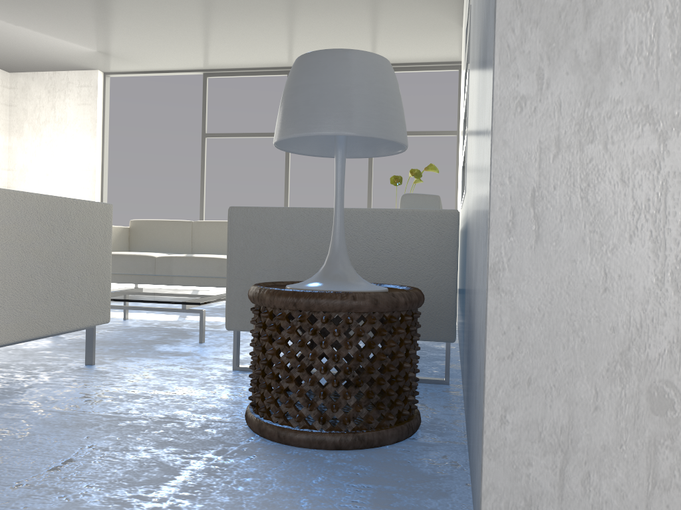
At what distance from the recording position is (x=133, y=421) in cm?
149

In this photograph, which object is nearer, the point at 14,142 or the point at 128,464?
the point at 128,464

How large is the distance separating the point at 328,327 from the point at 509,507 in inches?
23.0

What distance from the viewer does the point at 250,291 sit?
57.1 inches

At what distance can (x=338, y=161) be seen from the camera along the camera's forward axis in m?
1.51

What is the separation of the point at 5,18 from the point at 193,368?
16.1ft

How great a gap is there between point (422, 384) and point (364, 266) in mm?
443

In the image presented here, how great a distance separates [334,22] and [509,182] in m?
4.93

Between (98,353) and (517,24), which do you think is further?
(98,353)

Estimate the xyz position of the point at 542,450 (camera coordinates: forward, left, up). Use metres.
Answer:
(0.83, -0.28, -0.28)

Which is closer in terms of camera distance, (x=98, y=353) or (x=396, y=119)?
(x=396, y=119)

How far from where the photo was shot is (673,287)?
0.80 meters

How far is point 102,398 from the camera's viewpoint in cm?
170

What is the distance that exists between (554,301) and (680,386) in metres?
0.20

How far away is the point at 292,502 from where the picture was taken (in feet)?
3.42

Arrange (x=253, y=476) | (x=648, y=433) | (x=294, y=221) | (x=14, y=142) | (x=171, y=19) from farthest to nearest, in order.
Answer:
(x=14, y=142)
(x=171, y=19)
(x=294, y=221)
(x=253, y=476)
(x=648, y=433)

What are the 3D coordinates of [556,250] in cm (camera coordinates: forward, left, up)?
(82, -30, 1)

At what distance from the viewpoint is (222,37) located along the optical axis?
5.79m

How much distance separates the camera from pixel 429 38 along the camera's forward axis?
568 centimetres

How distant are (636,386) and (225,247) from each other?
4243 millimetres

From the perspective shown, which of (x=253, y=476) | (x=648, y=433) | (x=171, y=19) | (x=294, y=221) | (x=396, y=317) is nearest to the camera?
(x=648, y=433)

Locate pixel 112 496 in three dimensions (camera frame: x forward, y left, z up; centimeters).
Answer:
(105, 41, -43)

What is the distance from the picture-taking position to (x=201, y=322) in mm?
2700
